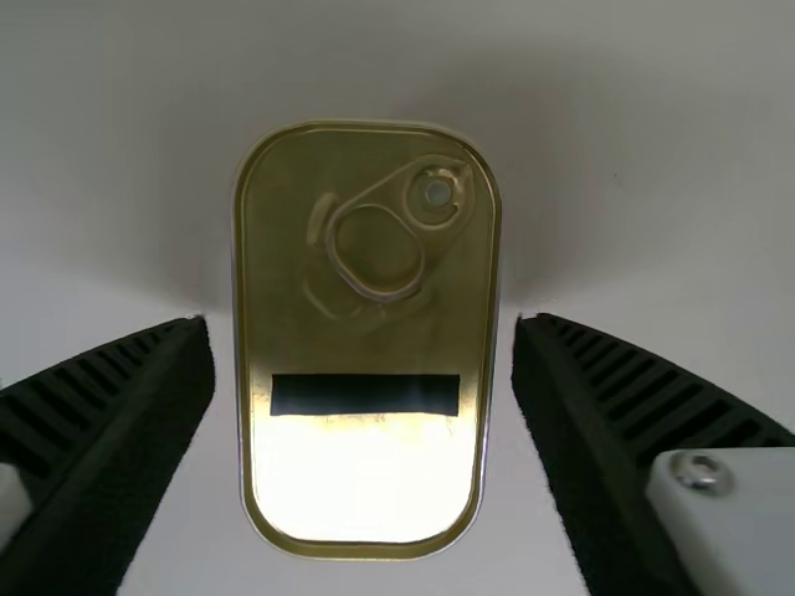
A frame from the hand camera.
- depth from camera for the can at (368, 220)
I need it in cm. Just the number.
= 10.4
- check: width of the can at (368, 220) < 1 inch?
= No
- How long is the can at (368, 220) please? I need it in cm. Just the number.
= 10.2
